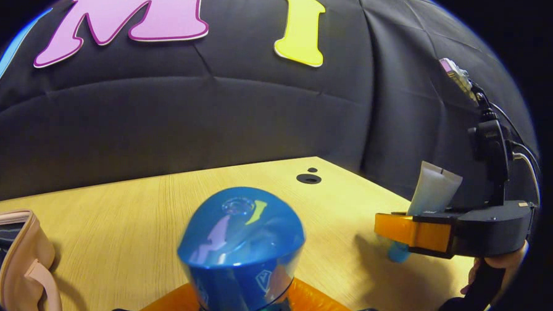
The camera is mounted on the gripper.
**Question:** Quick check: how far is the blue cap @ (398,253) from the pale wooden table @ (129,229)? Tell me briefly.
**Answer:** I'd say 0.381 metres.

**Question:** Looking at this photo, what's the depth of the spot at pixel (138,217)? Tell me briefly.
**Answer:** The spot at pixel (138,217) sits about 0.242 metres away.

**Question:** Tell me which of the pale wooden table @ (129,229) and the spot at pixel (265,95) is more distant from the lens. Tell me briefly.
**Answer:** the spot at pixel (265,95)

**Question:** If you stretched a string from the spot at pixel (138,217) straight to the black cloth wall @ (222,112), how long would it be? Tell me briefly.
**Answer:** Close to 0.279 metres.

**Question:** What's the distance between the spot at pixel (339,194) and the spot at pixel (373,257)? Tell me briefly.
**Answer:** That's roughly 0.181 metres.

**Question:** How much farther into the scene does the black cloth wall @ (222,112) lie than the blue cap @ (398,253)? Tell me briefly.
**Answer:** by 0.197 metres

**Question:** How far back from the lens is the spot at pixel (339,194)? Tell me briefly.
**Answer:** Looks like 0.377 metres.

